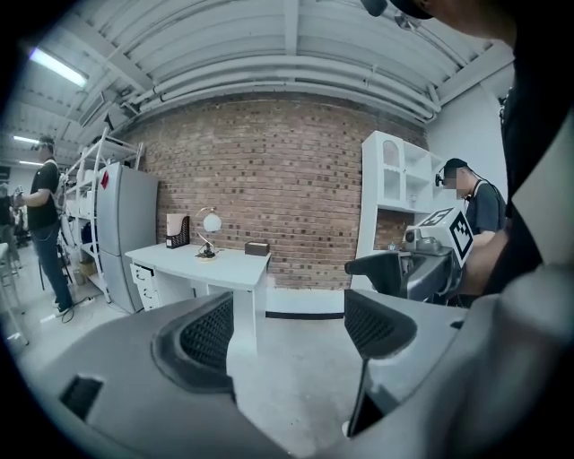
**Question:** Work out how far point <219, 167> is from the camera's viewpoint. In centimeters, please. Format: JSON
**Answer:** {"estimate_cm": 121.6}

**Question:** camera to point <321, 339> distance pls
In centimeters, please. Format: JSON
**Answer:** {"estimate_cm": 106.2}

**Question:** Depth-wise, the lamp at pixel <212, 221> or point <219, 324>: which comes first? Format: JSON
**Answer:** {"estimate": "point <219, 324>"}

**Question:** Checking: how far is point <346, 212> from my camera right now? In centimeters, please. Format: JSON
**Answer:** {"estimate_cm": 126.0}

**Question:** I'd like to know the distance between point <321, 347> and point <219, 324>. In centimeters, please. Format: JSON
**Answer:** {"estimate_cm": 140.5}

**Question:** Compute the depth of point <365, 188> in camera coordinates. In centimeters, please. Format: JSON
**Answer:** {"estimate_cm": 112.4}

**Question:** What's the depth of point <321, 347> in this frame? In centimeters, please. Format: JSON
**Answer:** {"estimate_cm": 97.0}

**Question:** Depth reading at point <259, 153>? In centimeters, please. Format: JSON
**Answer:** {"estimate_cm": 120.3}

